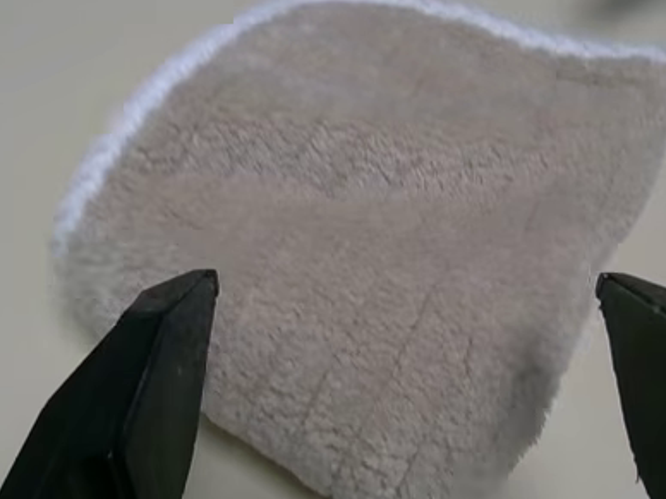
<question>For this image, is the camera closer to pixel 339,443 or not, when compared with the towel at 376,235? Yes or no?</question>
<answer>yes</answer>
<question>How far does the camera sit from pixel 419,487? Write numbers in words.</question>
<answer>six inches</answer>
<question>Measure how far the towel at 376,235 and pixel 617,288 are from each other. Write numbers in words.</question>
<answer>three inches</answer>
<question>Find the distance between pixel 617,288 and the camera. Write numbers in words.</question>
<answer>four inches</answer>
